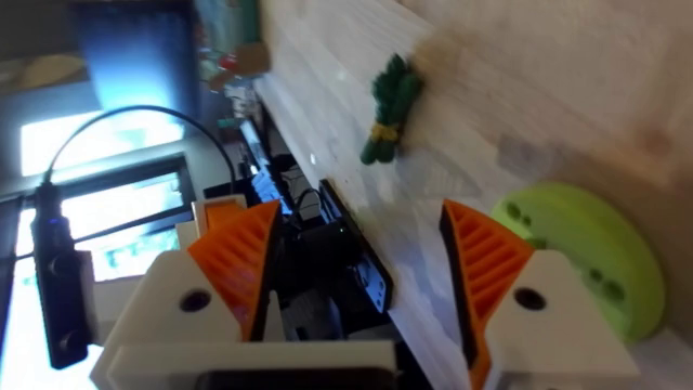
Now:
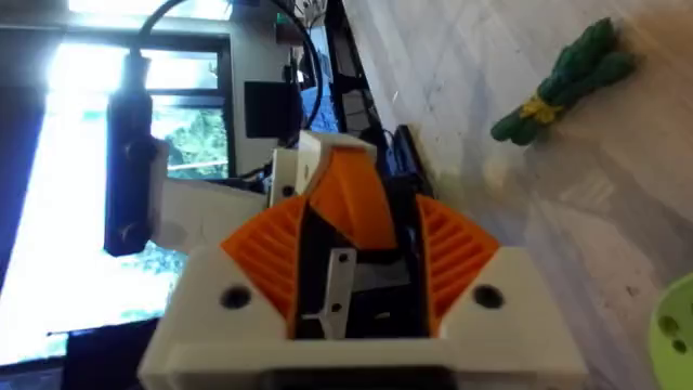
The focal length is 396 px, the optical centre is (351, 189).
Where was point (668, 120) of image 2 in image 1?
[452, 111]
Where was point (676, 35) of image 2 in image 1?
[433, 54]
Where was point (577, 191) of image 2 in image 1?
[431, 183]
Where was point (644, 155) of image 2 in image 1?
[451, 140]
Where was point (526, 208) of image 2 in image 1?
[412, 211]
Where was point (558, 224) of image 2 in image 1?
[431, 214]
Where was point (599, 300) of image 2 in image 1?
hidden
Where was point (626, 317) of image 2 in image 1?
hidden
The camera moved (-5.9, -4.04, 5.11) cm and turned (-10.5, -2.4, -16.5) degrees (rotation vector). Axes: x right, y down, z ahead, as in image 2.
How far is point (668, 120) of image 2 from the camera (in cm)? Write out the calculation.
In image 1: (452, 111)
Lens distortion: small
With the camera's turn undone = (452, 111) rotated by (10.5, 2.4, 16.5) degrees = (505, 69)
Shift in x = 505 - 668 = -163 px
Pixels from centre = 505 - 351 = 154 px
Depth = (focal length * move right - pixels from centre * move ahead) / shift = (396 * (-5.9) - 154 * 5.11) / (-163) = (-2336.4 - 786.94) / (-163) = -3123.34 / (-163) = 19.2 cm
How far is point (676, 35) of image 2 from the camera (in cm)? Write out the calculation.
In image 1: (433, 54)
Lens distortion: small
With the camera's turn undone = (433, 54) rotated by (10.5, 2.4, 16.5) degrees = (507, 1)
Shift in x = 507 - 676 = -169 px
Pixels from centre = 507 - 351 = 156 px
Depth = (focal length * move right - pixels from centre * move ahead) / shift = (396 * (-5.9) - 156 * 5.11) / (-169) = (-2336.4 - 797.16) / (-169) = -3133.56 / (-169) = 18.5 cm
